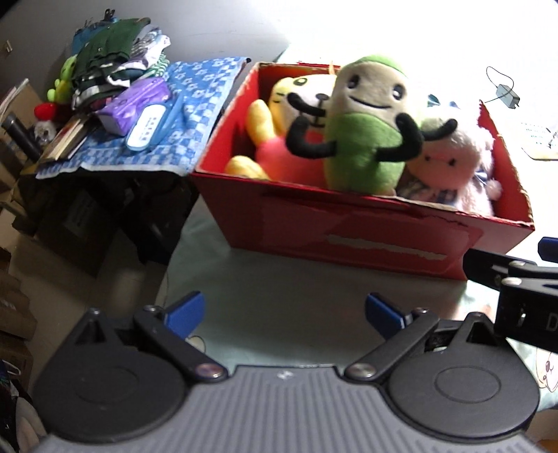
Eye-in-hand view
| the point at (210,76) z-depth | 0.547 m. |
| the point at (277,309) distance to camera | 0.265 m. |
| the point at (314,336) distance from the point at (210,76) | 0.621 m. |
| the point at (314,336) distance from lens | 0.249 m. |
| the point at (459,70) observed depth | 0.514 m. |
| the point at (352,28) distance from lens | 0.516 m. |
| depth reading for the point at (85,143) | 0.483 m. |
